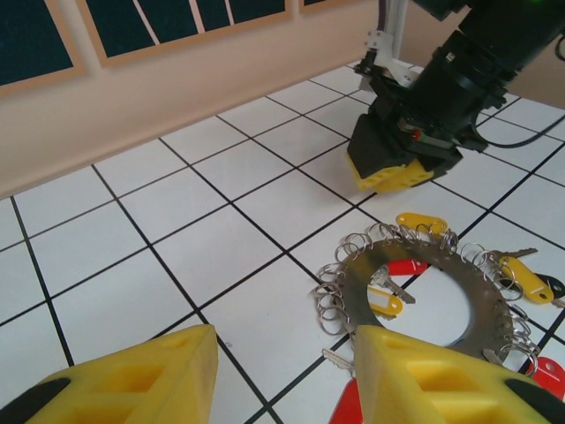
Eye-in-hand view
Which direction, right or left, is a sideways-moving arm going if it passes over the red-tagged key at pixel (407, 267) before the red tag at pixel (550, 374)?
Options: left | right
right
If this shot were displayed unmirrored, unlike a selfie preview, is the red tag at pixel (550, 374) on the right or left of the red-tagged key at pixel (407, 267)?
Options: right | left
right
